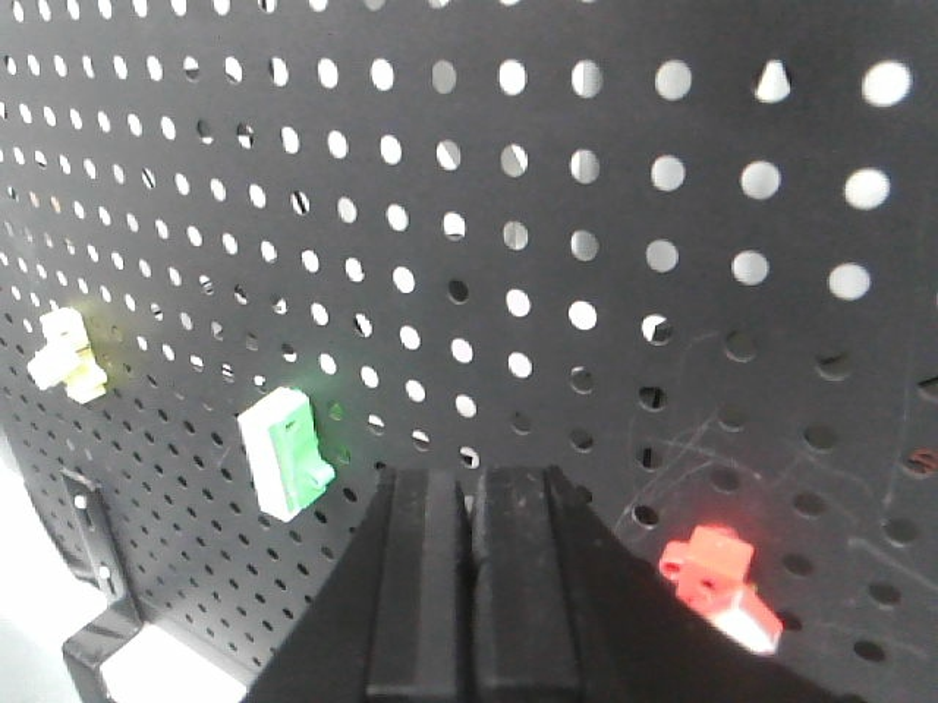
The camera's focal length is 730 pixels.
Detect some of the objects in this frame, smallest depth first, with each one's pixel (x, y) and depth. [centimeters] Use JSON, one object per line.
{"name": "black metal bracket", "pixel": [538, 602], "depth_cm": 7.8}
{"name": "red plastic block", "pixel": [710, 570], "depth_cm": 16.7}
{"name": "green plastic block", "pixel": [289, 470], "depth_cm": 22.1}
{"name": "black perforated panel", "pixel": [257, 261], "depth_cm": 22.1}
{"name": "yellow plastic block", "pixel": [68, 358], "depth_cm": 28.6}
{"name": "black metal bracket", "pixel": [87, 651], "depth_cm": 39.0}

